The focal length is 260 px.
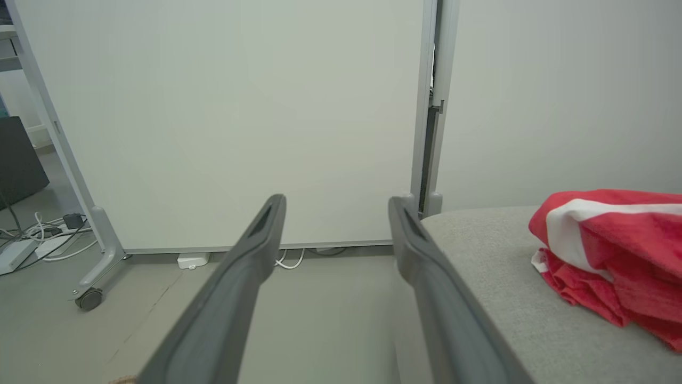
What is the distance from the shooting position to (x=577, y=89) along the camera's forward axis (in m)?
0.625

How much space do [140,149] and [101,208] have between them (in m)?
0.268

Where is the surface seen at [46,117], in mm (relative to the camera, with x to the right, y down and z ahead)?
(-793, -197, 666)

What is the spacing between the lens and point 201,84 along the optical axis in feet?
2.087

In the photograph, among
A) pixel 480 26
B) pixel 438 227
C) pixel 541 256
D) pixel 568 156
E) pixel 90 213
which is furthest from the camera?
pixel 90 213

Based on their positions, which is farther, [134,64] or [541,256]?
[134,64]

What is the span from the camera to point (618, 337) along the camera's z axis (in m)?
0.215

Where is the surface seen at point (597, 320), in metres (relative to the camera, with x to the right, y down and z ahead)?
(0.245, 0.123, 0.233)

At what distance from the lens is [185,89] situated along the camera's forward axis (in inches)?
25.27

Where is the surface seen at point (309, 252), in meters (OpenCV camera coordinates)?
(-0.103, 0.219, 0.919)

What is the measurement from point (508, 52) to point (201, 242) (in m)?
1.009

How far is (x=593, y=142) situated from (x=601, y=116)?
0.239ft

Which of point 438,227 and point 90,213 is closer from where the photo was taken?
point 438,227

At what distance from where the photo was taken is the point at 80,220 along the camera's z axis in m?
1.119

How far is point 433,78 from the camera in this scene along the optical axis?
0.639 meters

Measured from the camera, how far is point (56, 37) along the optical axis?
58.7cm

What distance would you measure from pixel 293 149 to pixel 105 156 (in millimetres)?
537

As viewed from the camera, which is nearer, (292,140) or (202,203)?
(292,140)

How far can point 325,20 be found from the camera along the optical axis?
0.577 metres

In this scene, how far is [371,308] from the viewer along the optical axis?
70.0 cm

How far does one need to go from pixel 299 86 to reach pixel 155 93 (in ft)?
1.195

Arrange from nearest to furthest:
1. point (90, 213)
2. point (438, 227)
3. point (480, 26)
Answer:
point (438, 227) < point (480, 26) < point (90, 213)

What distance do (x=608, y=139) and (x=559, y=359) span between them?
2.533ft
